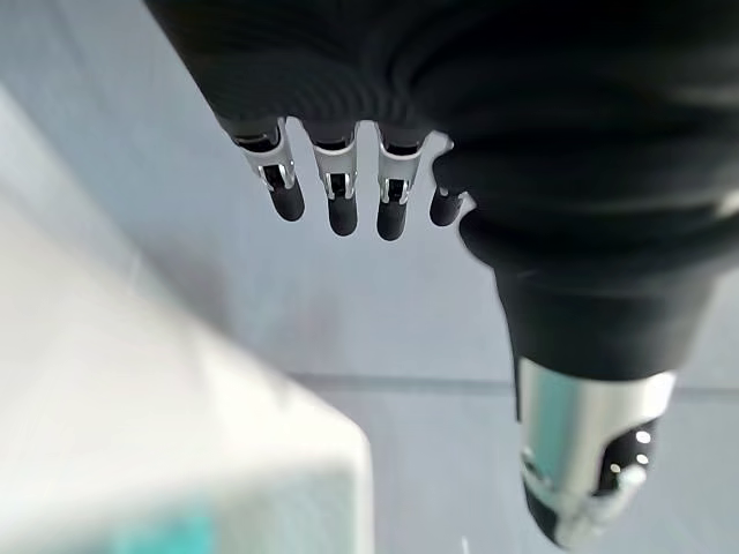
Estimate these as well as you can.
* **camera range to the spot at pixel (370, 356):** 54cm
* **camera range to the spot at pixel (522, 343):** 7cm
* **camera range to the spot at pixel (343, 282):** 57cm
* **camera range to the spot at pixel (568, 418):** 7cm
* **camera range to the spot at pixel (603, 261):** 5cm
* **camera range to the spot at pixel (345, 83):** 7cm
